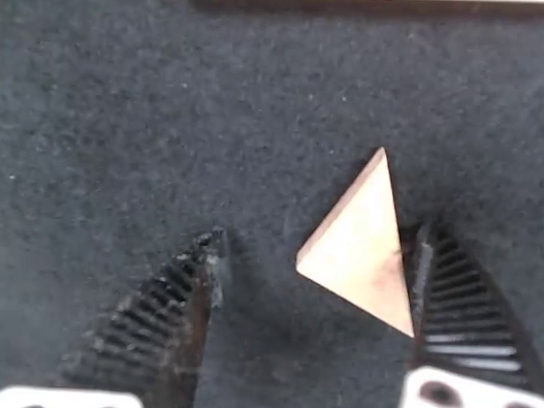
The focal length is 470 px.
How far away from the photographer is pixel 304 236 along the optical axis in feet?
0.386

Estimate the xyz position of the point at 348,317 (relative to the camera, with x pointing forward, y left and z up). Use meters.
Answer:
(0.130, -0.021, -0.031)

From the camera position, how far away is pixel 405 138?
0.102 m

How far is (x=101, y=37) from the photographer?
0.318 feet

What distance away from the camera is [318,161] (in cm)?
10.7

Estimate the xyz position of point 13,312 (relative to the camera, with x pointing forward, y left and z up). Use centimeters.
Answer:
(14.1, 7.7, -3.2)

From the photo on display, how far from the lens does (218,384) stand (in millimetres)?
148

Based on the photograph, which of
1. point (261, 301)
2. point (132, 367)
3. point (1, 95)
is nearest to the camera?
point (132, 367)

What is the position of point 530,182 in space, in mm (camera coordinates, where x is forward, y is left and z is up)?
(104, -57, 5)

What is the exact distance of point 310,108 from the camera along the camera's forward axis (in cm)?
10.0

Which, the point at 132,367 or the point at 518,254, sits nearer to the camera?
the point at 132,367

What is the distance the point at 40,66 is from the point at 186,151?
0.119ft

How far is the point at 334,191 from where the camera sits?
11.0 centimetres

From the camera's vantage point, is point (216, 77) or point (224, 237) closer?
point (216, 77)

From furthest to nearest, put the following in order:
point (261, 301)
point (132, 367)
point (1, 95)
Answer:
point (261, 301), point (1, 95), point (132, 367)

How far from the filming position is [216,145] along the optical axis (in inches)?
4.21

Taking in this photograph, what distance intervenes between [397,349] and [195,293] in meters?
0.063

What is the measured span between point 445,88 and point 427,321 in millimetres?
46

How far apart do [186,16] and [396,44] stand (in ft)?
0.139

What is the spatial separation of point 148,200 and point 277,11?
0.055 meters

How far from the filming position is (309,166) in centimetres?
10.8

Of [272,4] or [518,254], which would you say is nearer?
[272,4]

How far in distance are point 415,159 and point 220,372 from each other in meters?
0.087
